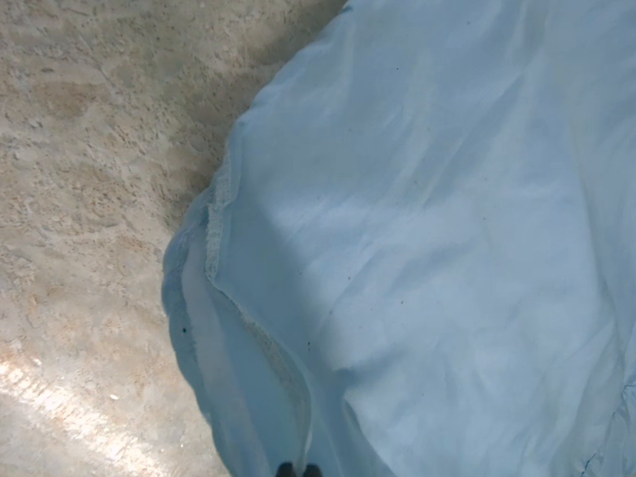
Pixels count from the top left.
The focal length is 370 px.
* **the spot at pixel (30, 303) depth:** 14.2cm
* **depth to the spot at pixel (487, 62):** 23.3cm
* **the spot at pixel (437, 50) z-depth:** 21.4cm
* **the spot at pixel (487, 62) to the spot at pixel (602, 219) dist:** 20.3cm
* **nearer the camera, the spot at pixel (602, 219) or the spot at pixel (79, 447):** the spot at pixel (79, 447)
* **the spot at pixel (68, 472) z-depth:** 16.1cm
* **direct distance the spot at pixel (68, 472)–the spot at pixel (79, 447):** 1.2cm
